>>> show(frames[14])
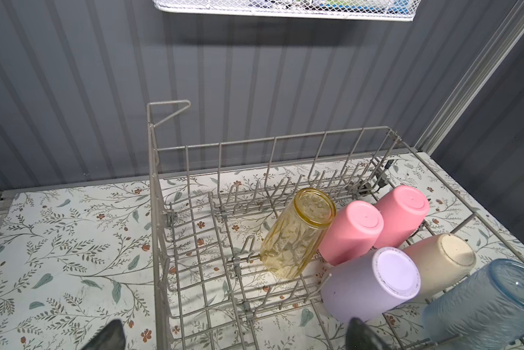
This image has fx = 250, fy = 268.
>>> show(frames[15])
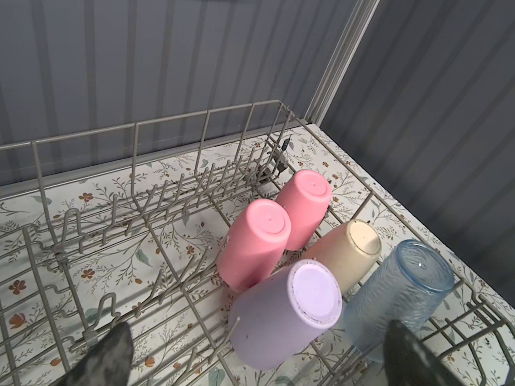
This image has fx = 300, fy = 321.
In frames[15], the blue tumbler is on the right.
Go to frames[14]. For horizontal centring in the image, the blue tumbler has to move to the left.
